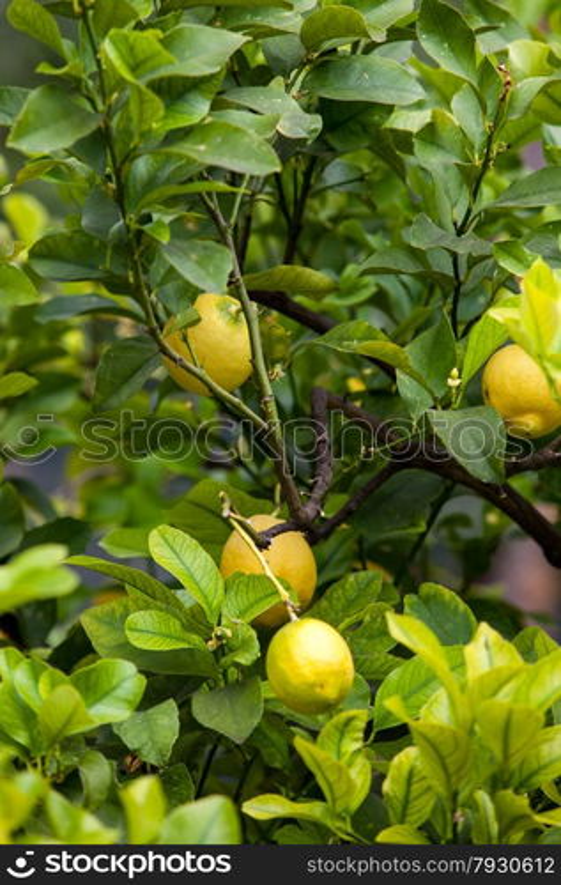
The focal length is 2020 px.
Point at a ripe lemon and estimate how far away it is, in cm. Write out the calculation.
Position in the image: (280, 563)
Opposite edges: (232, 531), (310, 599)
Apparent size = √((310 - 232)² + (599 - 531)²) = 103 px
Physical size ≈ 6.9 cm
Distance = focal length × physical size / apparent size = 2020 × 6.9 / 103 = 135.3 cm
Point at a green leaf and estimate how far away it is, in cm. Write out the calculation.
Position in the image: (122, 648)
Opposite edges: (82, 616), (215, 677)
Apparent size = √((215 - 82)² + (677 - 616)²) = 146 px
Physical size ≈ 9.5 cm
Distance = focal length × physical size / apparent size = 2020 × 9.5 / 146 = 131.4 cm
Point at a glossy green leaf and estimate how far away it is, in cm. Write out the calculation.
Position in the image: (363, 80)
Opposite edges: (307, 76), (422, 87)
Apparent size = √((422 - 307)² + (87 - 76)²) = 116 px
Physical size ≈ 8.0 cm
Distance = focal length × physical size / apparent size = 2020 × 8.0 / 116 = 139.3 cm
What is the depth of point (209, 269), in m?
1.264
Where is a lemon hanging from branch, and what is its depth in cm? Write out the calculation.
Position in the image: (213, 346)
Opposite edges: (200, 393), (225, 296)
Apparent size = √((225 - 200)² + (393 - 296)²) = 100 px
Physical size ≈ 7.0 cm
Distance = focal length × physical size / apparent size = 2020 × 7.0 / 100 = 141.4 cm
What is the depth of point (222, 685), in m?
1.302
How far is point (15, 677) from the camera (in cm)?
121.9
